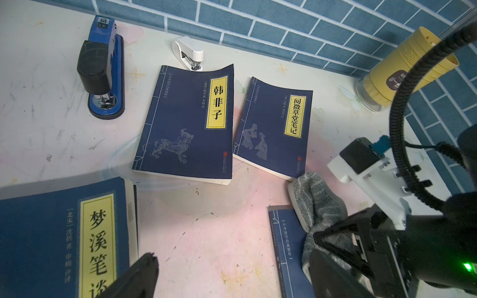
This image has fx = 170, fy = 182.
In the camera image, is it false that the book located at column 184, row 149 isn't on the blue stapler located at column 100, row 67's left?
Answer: No
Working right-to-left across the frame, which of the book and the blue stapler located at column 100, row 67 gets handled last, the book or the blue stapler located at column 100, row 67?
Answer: The blue stapler
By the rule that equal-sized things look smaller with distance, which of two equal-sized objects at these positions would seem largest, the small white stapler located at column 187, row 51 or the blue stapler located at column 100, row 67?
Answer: The blue stapler
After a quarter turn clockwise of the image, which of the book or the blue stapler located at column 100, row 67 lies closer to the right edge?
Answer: The blue stapler
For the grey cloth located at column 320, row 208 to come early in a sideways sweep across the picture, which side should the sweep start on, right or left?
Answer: Right
